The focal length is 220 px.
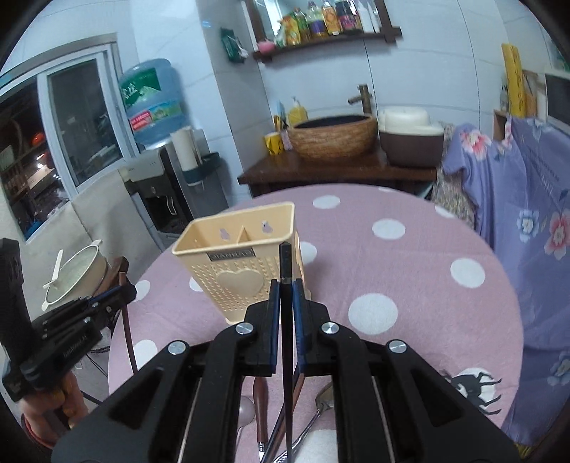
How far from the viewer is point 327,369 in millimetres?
63

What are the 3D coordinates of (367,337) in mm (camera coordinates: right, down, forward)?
(107, 140, 247)

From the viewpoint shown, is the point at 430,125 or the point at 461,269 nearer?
the point at 461,269

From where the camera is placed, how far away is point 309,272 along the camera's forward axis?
1.216 feet

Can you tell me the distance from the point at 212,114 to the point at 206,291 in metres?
0.857

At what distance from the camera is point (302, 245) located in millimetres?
436

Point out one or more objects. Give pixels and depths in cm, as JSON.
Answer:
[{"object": "black chopstick", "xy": [287, 338], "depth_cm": 11.7}, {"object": "spoon", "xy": [322, 402], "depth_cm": 18.8}, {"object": "stool", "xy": [114, 276], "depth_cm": 46.8}, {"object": "brown-handled utensil", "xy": [260, 410], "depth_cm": 18.7}]

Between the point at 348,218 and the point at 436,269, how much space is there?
0.229 metres

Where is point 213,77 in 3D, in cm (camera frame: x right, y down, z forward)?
(-30.5, -64.5, 72.2)

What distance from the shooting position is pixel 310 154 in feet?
2.632

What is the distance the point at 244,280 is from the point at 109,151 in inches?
43.98

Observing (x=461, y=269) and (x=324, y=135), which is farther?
(x=324, y=135)

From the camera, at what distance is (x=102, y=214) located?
0.756 meters

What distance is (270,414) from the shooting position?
0.611ft

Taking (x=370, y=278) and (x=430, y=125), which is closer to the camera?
(x=370, y=278)

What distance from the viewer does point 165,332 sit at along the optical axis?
31.4 centimetres

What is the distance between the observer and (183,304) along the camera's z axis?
1.199 feet

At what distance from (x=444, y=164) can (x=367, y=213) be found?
386 mm
